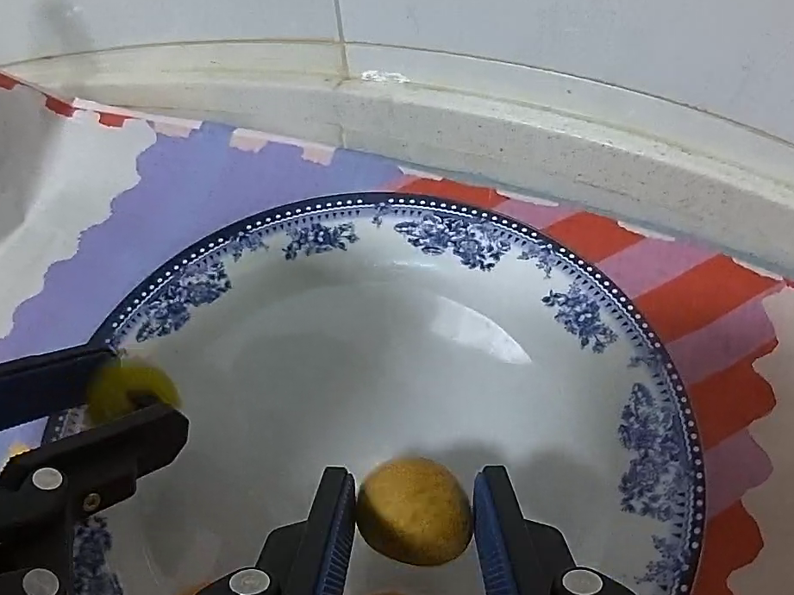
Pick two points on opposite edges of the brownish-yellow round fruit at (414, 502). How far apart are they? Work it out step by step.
Actual size ≈ 2.5 cm
Edges: (414, 456), (414, 566)
Size in the image = 566 − 456 = 110 px
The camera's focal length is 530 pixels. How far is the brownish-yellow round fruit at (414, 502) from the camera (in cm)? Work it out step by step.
Distance from the camera = focal length × actual size / size in the image = 530 × 2.5 / 110 = 12.0 cm
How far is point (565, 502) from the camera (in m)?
0.14
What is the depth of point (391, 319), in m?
0.19
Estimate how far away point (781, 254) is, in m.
0.18
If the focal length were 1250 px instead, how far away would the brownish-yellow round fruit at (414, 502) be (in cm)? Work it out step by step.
Distance from the camera = focal length × actual size / size in the image = 1250 × 2.5 / 110 = 28.4 cm
